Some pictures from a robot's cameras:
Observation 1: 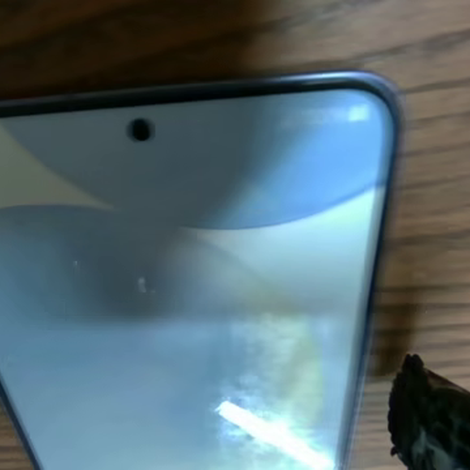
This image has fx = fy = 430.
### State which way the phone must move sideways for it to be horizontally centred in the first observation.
right

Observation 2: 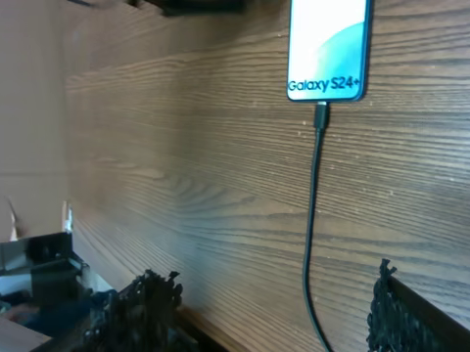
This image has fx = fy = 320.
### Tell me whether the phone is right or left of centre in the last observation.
right

